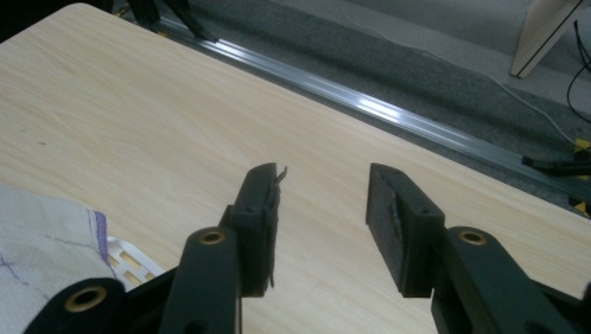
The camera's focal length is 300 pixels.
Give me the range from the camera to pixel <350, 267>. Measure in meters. roughly 0.270 meters
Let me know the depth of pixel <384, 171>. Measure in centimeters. roughly 9.2 centimeters
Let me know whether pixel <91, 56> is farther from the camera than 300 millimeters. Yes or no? yes
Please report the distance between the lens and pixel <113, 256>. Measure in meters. roughly 0.258 meters
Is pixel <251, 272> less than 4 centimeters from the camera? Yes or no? no
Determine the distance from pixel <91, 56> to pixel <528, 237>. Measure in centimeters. roughly 55.4 centimeters
